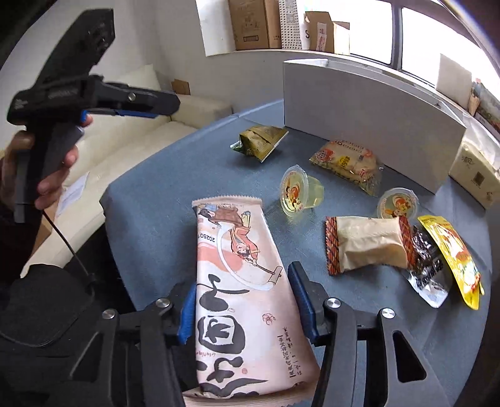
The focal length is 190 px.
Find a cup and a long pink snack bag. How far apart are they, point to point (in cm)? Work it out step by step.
Cup: at (301, 191), depth ≈ 16.6 cm
Long pink snack bag: at (254, 349), depth ≈ 7.5 cm
Difference across the image ≈ 9.6 cm
Depth difference = 16.6 − 7.5 = 9.1 cm
Total distance = √(difference across the image² + depth difference²) = √(9.6² + 9.1²) = 13.2 cm
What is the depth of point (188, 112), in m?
0.945
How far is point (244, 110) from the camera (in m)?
0.383
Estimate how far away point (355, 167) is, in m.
0.204
